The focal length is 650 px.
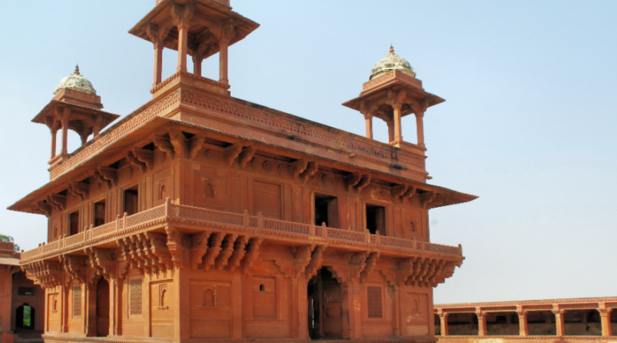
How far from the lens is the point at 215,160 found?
694 inches

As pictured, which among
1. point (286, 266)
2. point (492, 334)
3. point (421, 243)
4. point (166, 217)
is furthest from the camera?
point (492, 334)

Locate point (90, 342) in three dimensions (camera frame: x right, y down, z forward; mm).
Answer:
(-6361, 4983, 18855)

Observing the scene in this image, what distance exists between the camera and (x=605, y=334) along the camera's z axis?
2787 cm

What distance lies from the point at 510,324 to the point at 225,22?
25.0 metres

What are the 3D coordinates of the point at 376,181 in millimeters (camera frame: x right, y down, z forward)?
(2358, 357, 22353)

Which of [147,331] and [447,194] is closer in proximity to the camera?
[147,331]

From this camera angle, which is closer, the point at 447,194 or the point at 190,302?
the point at 190,302

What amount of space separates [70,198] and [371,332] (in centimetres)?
1148

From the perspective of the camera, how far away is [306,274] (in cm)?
1921

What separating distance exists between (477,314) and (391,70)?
604 inches

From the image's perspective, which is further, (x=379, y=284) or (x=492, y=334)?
(x=492, y=334)

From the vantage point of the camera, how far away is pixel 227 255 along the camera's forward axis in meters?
16.6

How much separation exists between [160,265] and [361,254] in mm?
6567

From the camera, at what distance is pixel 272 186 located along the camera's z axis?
62.6 ft

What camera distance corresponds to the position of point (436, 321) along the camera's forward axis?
3907cm

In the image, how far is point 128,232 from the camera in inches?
660

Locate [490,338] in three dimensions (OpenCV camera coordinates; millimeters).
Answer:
(8907, 8174, 31812)

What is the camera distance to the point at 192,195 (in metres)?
16.8

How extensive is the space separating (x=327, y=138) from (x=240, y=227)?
228 inches

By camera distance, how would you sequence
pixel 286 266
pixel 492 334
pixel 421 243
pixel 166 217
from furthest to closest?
1. pixel 492 334
2. pixel 421 243
3. pixel 286 266
4. pixel 166 217

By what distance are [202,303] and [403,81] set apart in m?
12.1

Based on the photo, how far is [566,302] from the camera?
29.6 metres
